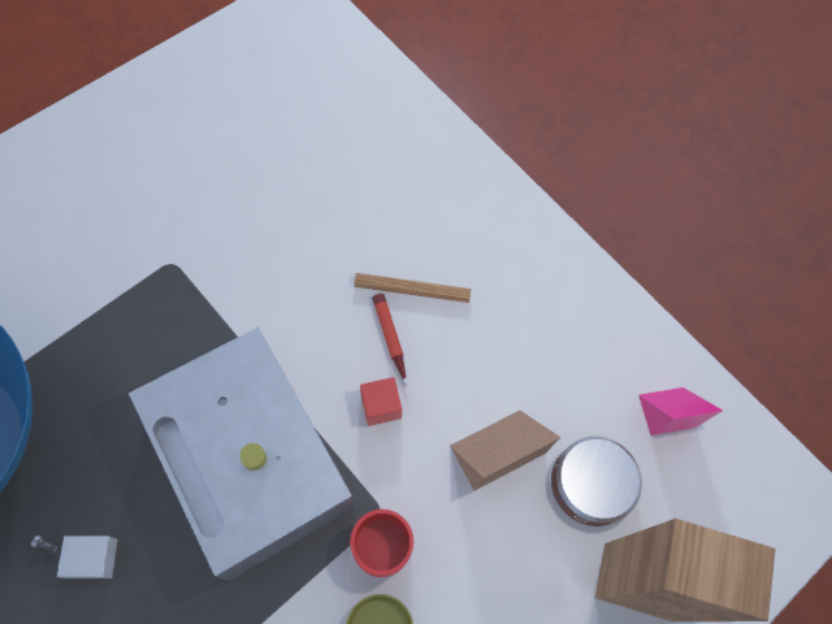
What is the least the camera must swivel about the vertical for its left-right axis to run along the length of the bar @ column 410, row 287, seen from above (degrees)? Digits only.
8
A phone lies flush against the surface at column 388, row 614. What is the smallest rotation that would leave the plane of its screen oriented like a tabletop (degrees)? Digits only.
0
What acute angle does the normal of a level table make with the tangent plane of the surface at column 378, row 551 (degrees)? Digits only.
90
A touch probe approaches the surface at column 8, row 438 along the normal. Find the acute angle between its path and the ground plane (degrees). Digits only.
90
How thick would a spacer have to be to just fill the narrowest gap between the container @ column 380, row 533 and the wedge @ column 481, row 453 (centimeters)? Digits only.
7.8
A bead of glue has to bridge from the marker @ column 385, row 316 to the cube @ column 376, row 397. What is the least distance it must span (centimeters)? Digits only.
1.0
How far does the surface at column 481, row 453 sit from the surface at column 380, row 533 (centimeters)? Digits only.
12.6
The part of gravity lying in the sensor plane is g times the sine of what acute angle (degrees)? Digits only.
23
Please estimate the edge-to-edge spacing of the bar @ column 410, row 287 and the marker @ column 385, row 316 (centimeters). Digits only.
0.7
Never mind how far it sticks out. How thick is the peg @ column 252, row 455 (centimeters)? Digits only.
2.2
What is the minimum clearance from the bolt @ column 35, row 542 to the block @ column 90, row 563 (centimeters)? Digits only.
1.1
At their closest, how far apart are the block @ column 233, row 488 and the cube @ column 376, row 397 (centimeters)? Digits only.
5.2
